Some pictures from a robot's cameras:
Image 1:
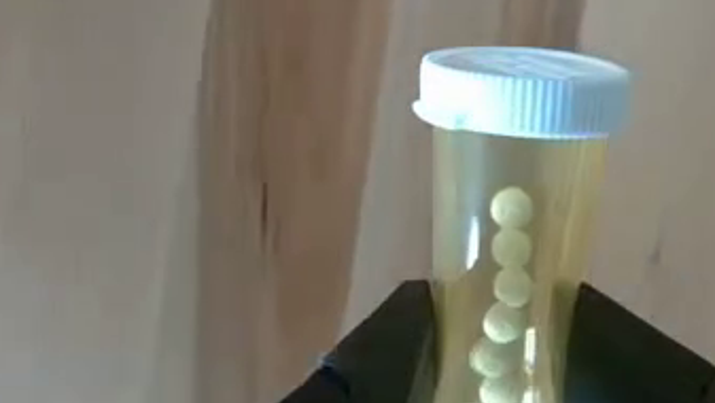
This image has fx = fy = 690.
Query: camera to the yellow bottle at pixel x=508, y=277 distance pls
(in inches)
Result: 3.8 in
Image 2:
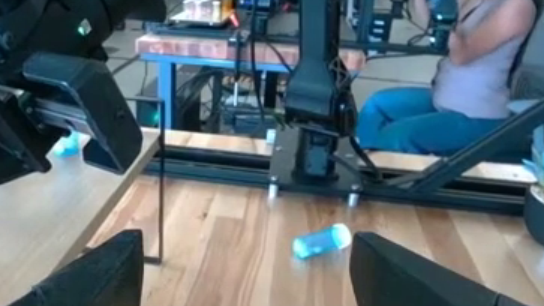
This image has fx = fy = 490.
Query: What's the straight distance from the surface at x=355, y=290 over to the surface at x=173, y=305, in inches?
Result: 14.6 in
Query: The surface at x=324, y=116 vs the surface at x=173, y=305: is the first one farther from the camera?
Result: Yes
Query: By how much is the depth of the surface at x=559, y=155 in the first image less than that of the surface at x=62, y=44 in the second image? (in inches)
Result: 5.3 in
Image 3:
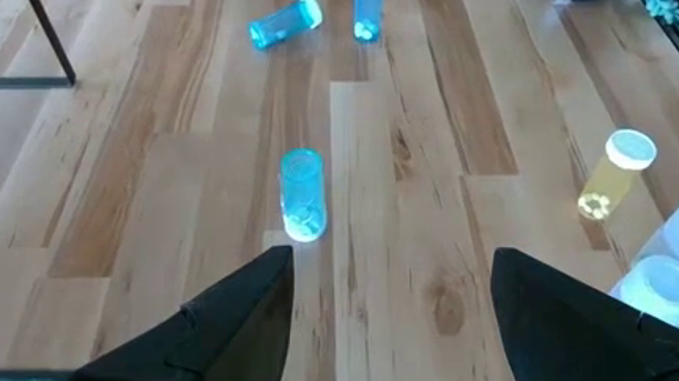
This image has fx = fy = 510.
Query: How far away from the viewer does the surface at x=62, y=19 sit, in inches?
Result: 18.4 in
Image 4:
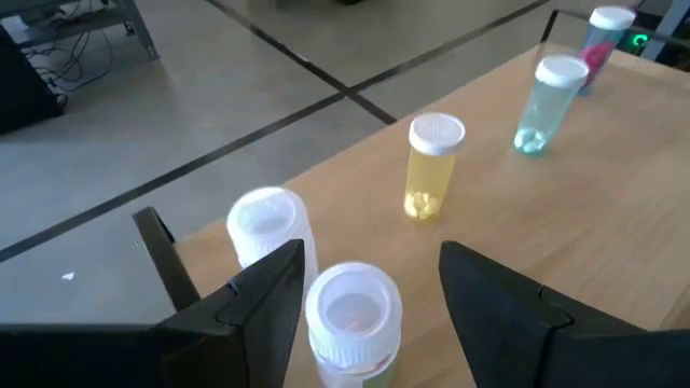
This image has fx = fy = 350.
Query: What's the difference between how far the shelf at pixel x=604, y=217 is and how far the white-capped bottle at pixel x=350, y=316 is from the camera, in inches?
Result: 3.6 in
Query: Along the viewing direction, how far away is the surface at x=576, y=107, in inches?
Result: 10.9 in
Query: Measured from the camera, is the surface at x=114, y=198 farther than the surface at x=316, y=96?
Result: No
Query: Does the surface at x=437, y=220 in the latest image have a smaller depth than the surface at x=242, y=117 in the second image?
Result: Yes
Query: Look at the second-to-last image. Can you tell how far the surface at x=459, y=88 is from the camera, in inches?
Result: 16.1 in
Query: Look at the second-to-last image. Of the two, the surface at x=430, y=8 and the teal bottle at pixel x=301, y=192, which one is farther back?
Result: The surface at x=430, y=8
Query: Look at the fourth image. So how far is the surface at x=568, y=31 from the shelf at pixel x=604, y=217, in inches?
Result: 117.7 in
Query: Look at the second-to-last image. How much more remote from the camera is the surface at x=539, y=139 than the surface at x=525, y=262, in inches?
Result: 11.0 in
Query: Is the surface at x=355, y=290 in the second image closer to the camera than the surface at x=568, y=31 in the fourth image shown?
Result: Yes
